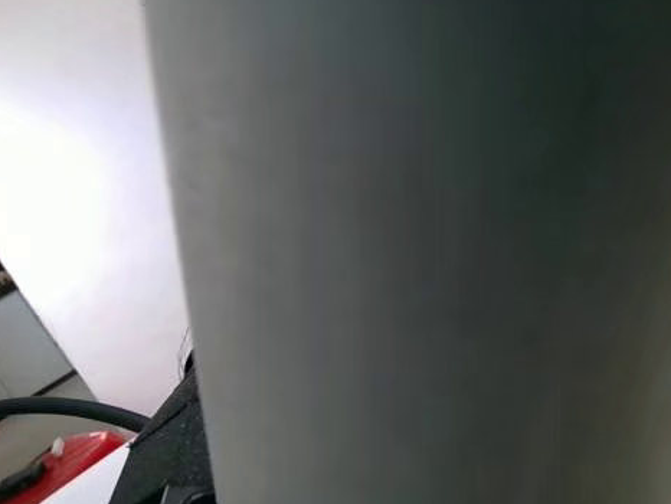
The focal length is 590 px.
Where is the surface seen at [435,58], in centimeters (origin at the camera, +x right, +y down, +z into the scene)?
(0.7, -1.4, 4.1)

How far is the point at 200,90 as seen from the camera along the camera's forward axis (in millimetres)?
49

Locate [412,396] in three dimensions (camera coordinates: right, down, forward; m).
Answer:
(0.007, 0.013, 0.051)

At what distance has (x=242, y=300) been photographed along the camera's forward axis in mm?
54

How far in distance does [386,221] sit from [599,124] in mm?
17

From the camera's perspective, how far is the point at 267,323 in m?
0.05

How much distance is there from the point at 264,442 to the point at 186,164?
0.093 feet

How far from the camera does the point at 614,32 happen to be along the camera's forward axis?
0.04 metres

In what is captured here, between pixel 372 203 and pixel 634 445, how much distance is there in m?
0.03

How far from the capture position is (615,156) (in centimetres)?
4.2

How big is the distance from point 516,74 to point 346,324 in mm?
24

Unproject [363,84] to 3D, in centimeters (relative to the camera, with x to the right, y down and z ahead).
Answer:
(0.2, -1.2, 4.3)

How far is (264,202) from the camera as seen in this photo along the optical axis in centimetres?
4.9

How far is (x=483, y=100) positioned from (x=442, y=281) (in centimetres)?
1.4

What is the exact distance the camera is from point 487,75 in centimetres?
4.1

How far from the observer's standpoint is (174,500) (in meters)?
0.06

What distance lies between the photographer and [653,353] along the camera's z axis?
0.162 ft
